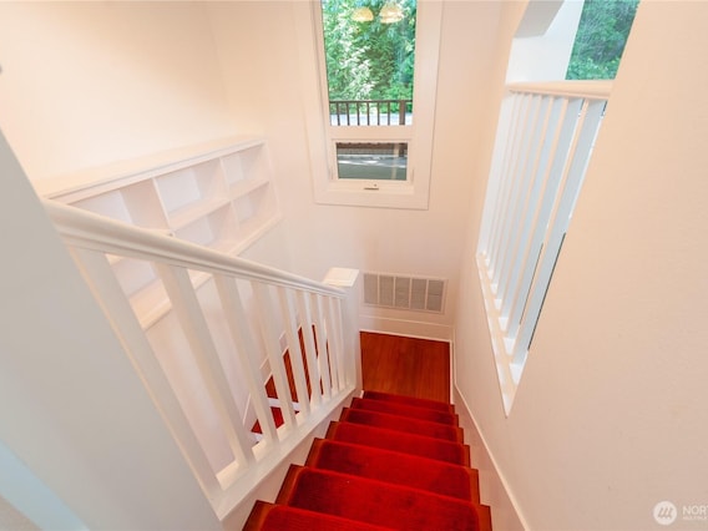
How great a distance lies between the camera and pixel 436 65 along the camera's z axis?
195 centimetres

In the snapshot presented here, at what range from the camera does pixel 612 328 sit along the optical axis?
1.55ft

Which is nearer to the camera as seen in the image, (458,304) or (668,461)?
(668,461)

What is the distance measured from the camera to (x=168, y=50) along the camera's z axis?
188 centimetres

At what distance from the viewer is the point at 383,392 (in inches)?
103

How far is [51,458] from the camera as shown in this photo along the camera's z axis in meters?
0.40

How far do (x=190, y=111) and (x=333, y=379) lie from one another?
2.00 m

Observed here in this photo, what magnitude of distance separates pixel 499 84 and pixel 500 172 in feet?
1.60

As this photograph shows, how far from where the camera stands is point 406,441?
158cm

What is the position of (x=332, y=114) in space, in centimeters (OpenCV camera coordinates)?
(-16, -120, 238)

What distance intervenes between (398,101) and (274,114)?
0.97 m

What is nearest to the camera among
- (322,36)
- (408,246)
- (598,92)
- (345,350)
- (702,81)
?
(702,81)

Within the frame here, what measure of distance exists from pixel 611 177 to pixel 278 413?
2586mm

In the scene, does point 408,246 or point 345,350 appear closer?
point 345,350

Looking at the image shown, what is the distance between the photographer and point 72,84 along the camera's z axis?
4.69 ft

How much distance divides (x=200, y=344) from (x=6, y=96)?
54.4 inches

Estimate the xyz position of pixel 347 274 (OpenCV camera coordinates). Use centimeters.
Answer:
(-3, 5, 166)

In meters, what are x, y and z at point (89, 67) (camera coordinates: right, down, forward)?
(-1.25, -0.94, 1.48)

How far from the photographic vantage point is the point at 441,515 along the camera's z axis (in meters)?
1.07

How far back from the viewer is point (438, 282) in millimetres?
2739

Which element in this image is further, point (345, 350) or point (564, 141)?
point (345, 350)

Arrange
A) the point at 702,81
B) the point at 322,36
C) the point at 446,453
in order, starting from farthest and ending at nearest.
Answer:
the point at 322,36
the point at 446,453
the point at 702,81

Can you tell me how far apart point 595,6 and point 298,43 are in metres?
1.73
